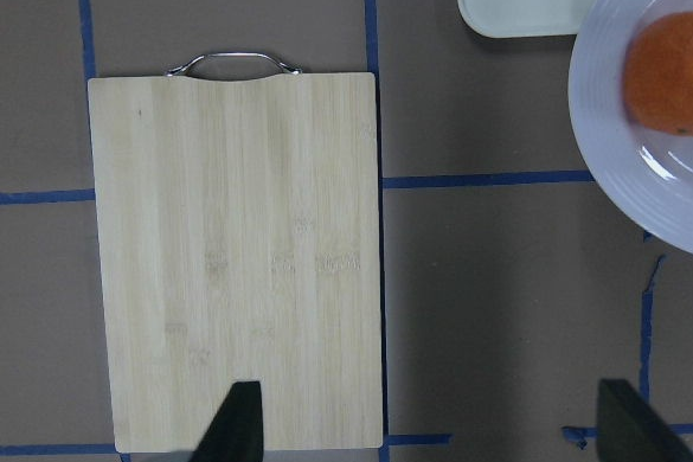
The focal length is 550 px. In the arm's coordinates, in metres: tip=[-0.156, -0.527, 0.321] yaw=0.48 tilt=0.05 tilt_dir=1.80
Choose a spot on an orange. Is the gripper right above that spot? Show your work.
Orange: at (691, 68)
Spot straight below the gripper: (395, 238)
Error right in the image ≈ 0.196 m
Error up in the image ≈ 0.125 m
Image right, in the arm's axes = (cos(yaw), sin(yaw)) = (cos(0.48), sin(0.48)) = (0.887, 0.462)
Image up, in the arm's axes = (-sin(yaw), cos(yaw)) = (-0.462, 0.887)
Move = error right × image right + error up × image up = 0.196 × (0.887, 0.462) + 0.125 × (-0.462, 0.887) = (0.116, 0.201) m
Target = tip + move = (-0.156, -0.527) + (0.116, 0.201) = (-0.040, -0.326) m
Length of the move = √(0.116² + 0.201²) = 0.232 m
Lined up (within 0.02 m)? 0.232 ≥ 0.02, so no
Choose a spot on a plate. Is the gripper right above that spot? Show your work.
Plate: at (688, 188)
Spot straight below the gripper: (395, 238)
Error right in the image ≈ 0.223 m
Error up in the image ≈ 0.042 m
Image right, in the arm's axes = (cos(yaw), sin(yaw)) = (cos(0.48), sin(0.48)) = (0.887, 0.462)
Image up, in the arm's axes = (-sin(yaw), cos(yaw)) = (-0.462, 0.887)
Move = error right × image right + error up × image up = 0.223 × (0.887, 0.462) + 0.042 × (-0.462, 0.887) = (0.178, 0.140) m
Target = tip + move = (-0.156, -0.527) + (0.178, 0.140) = (0.022, -0.387) m
Length of the move = √(0.178² + 0.140²) = 0.226 m
Lined up (within 0.02 m)? 0.226 ≥ 0.02, so no
